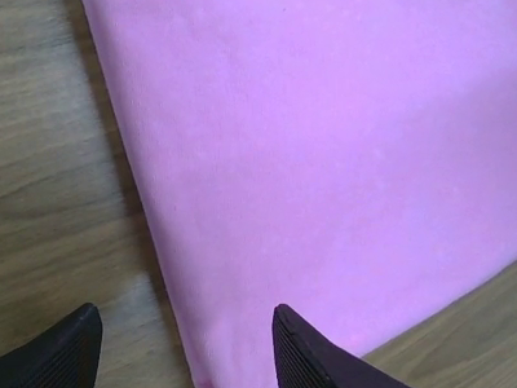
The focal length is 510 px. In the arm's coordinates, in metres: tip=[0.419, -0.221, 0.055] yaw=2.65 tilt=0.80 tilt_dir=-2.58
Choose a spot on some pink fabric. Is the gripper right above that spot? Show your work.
Pink fabric: pixel (363, 118)
Where the gripper would land: (141, 285)
Gap right in the picture ≈ 0.081 m
Gap up in the picture ≈ 0.058 m
Picture right, in the arm's axes = (cos(yaw), sin(yaw)) = (cos(2.65), sin(2.65)) = (-0.882, 0.472)
Picture up, in the arm's axes = (-sin(yaw), cos(yaw)) = (-0.472, -0.882)
Move = gap right × picture right + gap up × picture up = 0.081 × (-0.882, 0.472) + 0.058 × (-0.472, -0.882) = (-0.099, -0.013) m
Target = tip + move = (0.419, -0.221) + (-0.099, -0.013) = (0.320, -0.234) m
Length of the move = √((-0.099)² + (-0.013)²) = 0.100 m
Lined up (within 0.02 m)? 0.100 ≥ 0.02, so no
